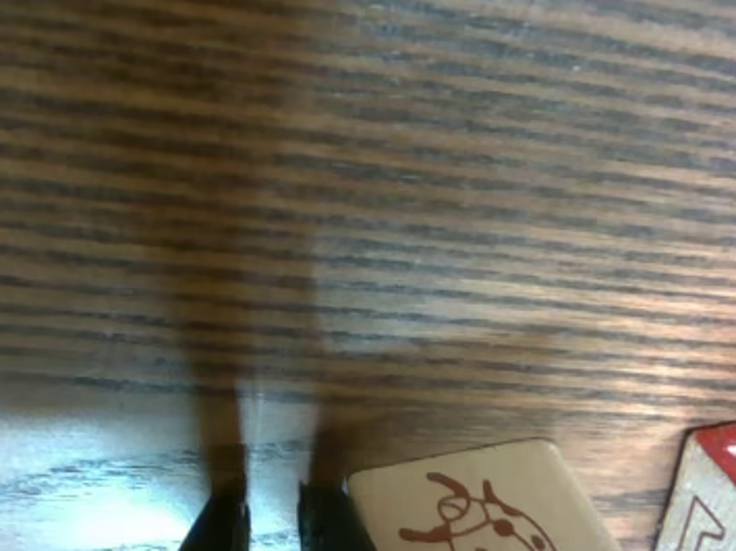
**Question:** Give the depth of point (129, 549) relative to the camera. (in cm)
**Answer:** 9.3

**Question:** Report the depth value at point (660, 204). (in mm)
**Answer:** 82

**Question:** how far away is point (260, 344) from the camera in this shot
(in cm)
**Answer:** 8.0

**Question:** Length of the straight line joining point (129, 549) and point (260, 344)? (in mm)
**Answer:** 40

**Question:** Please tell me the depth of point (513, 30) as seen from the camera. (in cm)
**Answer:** 6.9

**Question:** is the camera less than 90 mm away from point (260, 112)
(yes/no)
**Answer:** yes

